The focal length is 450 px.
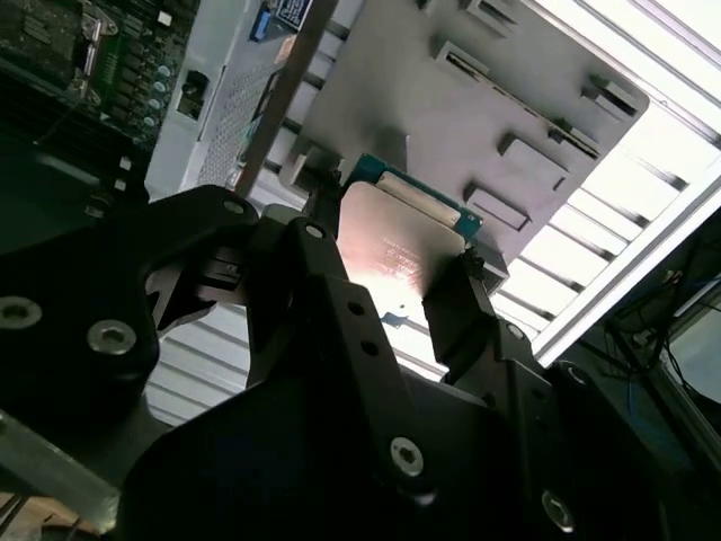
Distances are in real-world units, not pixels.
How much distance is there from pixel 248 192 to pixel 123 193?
10.1cm

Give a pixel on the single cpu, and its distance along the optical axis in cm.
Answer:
(400, 254), 15.2 cm

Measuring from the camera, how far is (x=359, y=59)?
1.076 ft

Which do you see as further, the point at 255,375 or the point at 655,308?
the point at 655,308

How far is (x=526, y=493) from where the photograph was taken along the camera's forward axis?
2.59 inches

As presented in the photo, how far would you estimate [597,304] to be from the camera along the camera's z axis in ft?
1.414

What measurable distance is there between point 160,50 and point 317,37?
113mm

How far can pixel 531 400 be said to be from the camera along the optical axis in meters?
0.088

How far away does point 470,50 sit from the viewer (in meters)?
0.319

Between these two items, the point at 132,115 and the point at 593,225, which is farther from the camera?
the point at 593,225

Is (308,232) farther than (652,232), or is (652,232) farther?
(652,232)

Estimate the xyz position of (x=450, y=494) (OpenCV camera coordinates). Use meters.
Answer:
(0.014, 0.034, 0.066)

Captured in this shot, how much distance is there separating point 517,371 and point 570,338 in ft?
1.316

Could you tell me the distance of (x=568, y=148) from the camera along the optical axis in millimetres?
327

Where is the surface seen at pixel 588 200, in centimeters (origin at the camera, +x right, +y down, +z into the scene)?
(19.6, -5.8, 37.8)

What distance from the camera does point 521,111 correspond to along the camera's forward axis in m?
0.339

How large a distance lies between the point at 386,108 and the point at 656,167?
0.224 metres

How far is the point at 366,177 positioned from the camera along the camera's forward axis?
0.135 m
